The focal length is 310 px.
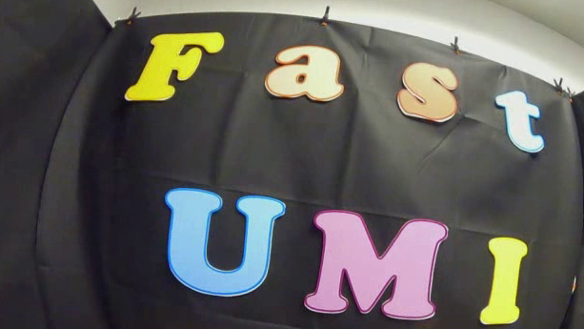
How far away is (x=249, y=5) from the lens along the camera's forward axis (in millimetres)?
1206

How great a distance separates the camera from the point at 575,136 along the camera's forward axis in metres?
0.767

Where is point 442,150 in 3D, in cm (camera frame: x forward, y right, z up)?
(80.8, 43.0, 6.0)

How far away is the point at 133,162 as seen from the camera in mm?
892

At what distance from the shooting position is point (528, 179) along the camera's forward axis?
0.754 metres

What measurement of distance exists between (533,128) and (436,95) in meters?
0.381

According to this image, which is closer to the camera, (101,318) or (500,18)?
(101,318)

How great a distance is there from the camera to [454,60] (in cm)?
89.8

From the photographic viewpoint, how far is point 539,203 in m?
0.728

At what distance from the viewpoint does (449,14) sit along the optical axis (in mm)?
1177

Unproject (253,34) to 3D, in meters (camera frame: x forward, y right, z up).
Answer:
(0.973, -0.147, 0.513)

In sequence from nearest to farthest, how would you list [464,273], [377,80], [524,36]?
1. [464,273]
2. [377,80]
3. [524,36]

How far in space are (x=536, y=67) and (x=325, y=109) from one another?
41.52 inches

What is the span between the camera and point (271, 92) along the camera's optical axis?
0.899 metres

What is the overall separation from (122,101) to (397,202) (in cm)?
99.6

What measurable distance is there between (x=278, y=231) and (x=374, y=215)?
10.32 inches

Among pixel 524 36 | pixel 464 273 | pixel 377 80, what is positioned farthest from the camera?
pixel 524 36

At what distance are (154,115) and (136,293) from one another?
63.2 cm

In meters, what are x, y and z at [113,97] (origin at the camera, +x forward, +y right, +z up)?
(0.974, -0.664, 0.305)

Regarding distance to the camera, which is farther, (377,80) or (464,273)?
(377,80)

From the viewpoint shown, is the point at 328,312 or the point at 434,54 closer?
the point at 328,312

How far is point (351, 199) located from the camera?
31.21 inches

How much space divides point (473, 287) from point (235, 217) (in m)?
0.715
